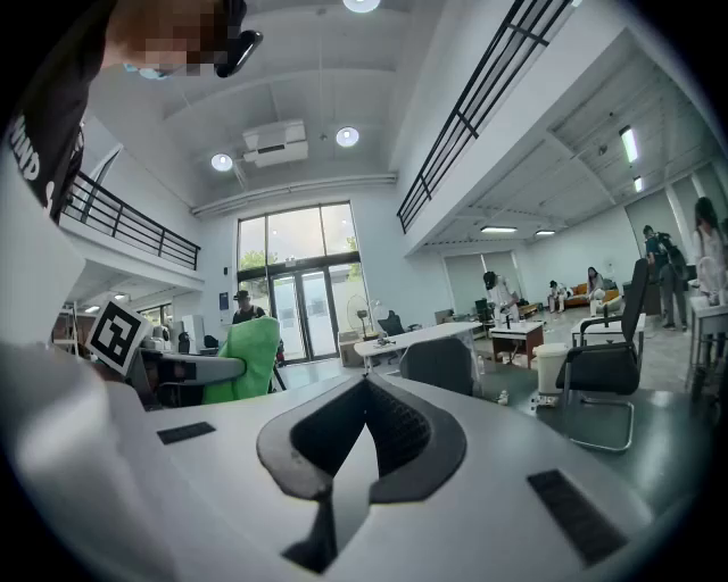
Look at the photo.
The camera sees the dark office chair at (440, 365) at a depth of 35.6 in.
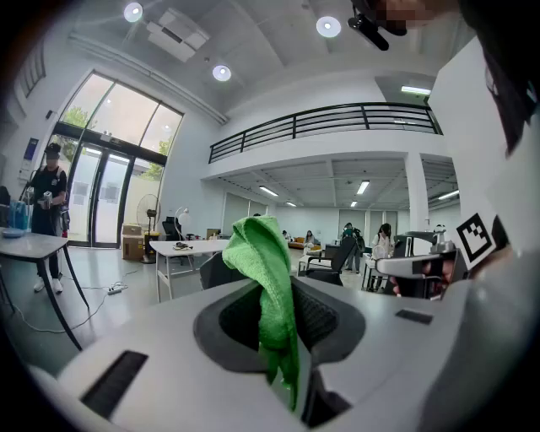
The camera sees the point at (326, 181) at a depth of 158.8 in.
